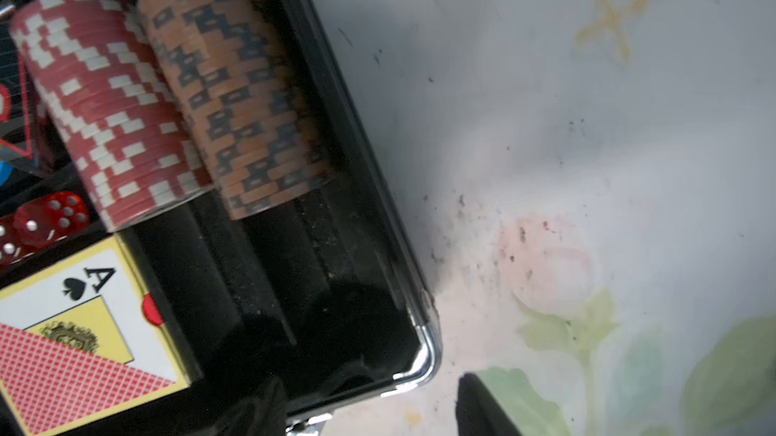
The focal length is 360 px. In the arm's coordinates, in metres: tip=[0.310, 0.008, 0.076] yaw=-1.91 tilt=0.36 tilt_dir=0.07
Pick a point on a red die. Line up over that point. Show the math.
Red die: at (50, 218)
Going straight down, the gripper lands at: (380, 283)
Offset right in the image ~ -0.141 m
Offset up in the image ~ 0.026 m
Image right, in the arm's axes = (cos(yaw), sin(yaw)) = (cos(-1.91), sin(-1.91)) = (-0.333, -0.943)
Image up, in the arm's axes = (-sin(yaw), cos(yaw)) = (0.943, -0.333)
Move = offset right * image right + offset up * image up = -0.141 * (-0.333, -0.943) + 0.026 * (0.943, -0.333) = (0.071, 0.124) m
Target = tip + move = (0.310, 0.008) + (0.071, 0.124) = (0.381, 0.132) m
Distance to move = sqrt(0.071**2 + 0.124**2) = 0.143 m
Lined up before the move (within 0.02 m)? 0.143 >= 0.02, so no
